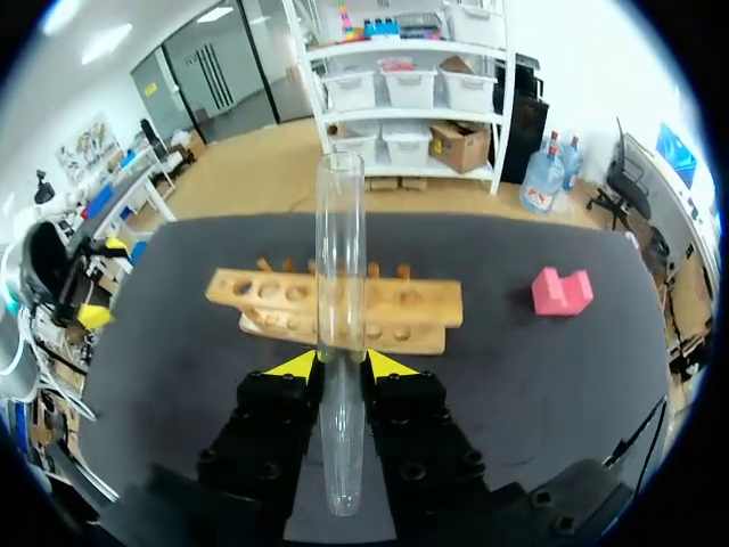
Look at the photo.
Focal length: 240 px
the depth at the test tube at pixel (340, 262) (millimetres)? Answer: 97 mm
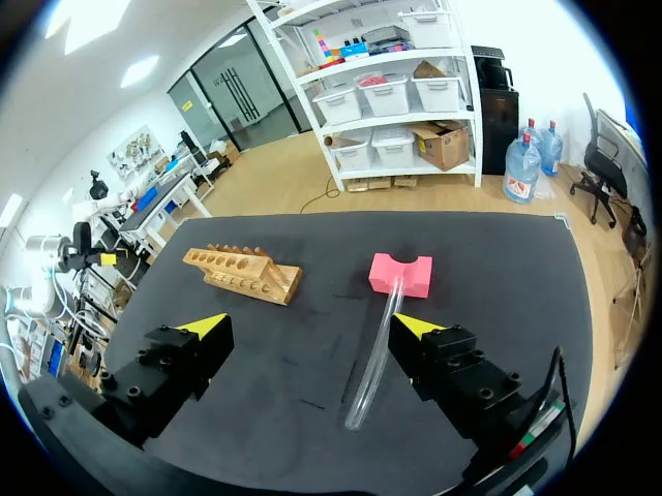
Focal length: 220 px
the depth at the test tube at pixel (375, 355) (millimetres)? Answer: 235 mm
